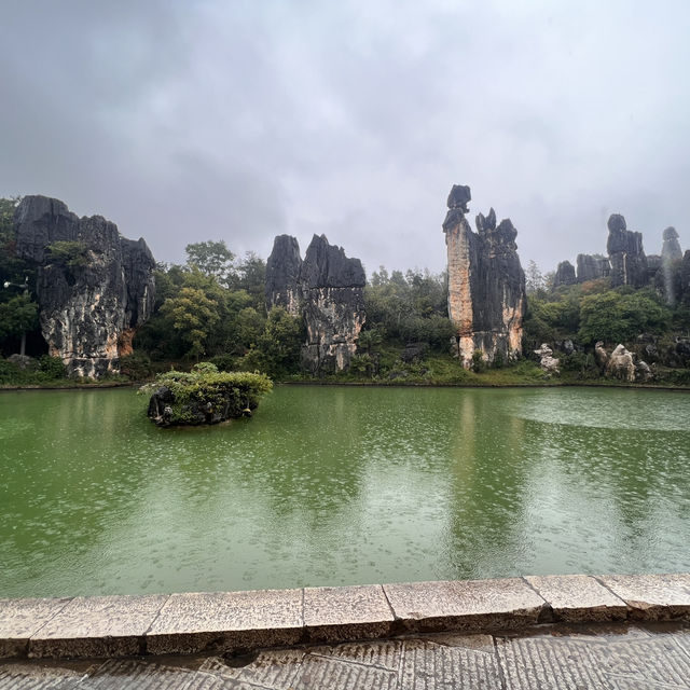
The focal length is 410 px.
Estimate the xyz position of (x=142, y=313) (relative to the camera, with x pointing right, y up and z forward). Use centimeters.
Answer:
(-1459, 230, 2977)

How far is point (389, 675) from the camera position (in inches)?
76.5

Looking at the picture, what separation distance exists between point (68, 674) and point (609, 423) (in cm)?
1308

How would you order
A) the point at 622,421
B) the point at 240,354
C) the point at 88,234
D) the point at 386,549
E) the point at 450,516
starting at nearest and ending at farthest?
the point at 386,549
the point at 450,516
the point at 622,421
the point at 88,234
the point at 240,354

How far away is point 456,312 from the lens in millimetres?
32062

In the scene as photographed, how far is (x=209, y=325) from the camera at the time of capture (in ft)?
98.0

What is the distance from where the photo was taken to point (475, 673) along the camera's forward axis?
6.42ft

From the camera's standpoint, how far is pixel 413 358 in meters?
29.8

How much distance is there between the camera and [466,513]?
16.3ft

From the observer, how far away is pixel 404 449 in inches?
327

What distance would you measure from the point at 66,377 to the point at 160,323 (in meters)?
7.59

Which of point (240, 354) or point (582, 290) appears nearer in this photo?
point (240, 354)

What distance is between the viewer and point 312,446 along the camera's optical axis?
8.39 meters

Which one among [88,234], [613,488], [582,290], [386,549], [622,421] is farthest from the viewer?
[582,290]

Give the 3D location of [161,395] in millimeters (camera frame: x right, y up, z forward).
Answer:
(-4698, -1281, 10539)

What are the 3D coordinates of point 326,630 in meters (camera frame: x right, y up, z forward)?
(-0.10, -1.49, 2.16)

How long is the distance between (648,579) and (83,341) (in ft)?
96.1

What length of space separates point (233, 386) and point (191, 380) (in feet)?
3.64

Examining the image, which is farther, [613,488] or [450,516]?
[613,488]

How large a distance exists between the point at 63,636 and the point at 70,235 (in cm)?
3277

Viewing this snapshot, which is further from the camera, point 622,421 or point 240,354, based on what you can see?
point 240,354

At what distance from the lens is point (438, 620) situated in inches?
87.4

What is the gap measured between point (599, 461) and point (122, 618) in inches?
308
